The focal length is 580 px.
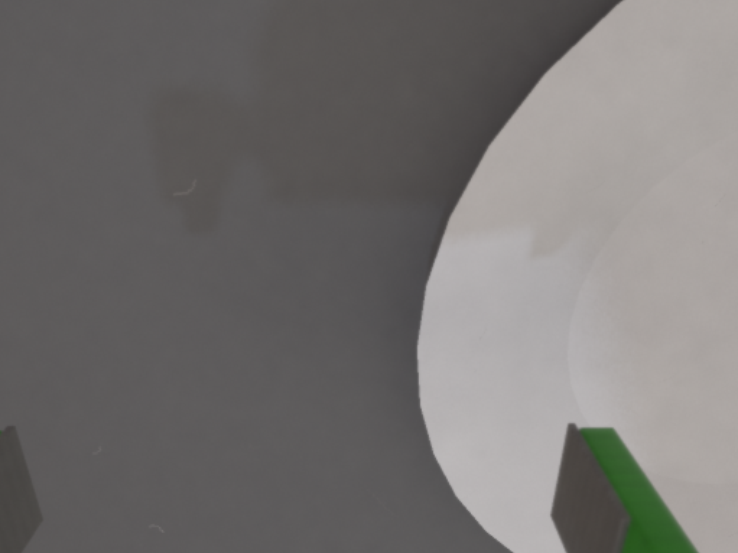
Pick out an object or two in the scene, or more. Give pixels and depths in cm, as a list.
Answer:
- plate (688,269): 18.6 cm

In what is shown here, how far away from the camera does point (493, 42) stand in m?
0.163

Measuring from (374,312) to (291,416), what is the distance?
0.174ft

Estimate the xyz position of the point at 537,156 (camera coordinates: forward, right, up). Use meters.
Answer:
(0.159, 0.045, 0.032)

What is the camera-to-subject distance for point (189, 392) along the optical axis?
0.208m

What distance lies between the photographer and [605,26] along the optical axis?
14.4cm

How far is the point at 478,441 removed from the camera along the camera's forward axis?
0.650 feet

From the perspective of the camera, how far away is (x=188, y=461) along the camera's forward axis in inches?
8.68

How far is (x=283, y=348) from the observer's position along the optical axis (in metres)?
0.201

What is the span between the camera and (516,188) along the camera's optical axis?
0.162 meters

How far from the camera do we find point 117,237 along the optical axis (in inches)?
7.25

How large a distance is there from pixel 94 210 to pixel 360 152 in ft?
0.275

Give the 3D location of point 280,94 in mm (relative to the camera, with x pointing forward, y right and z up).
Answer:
(168, -25, 51)
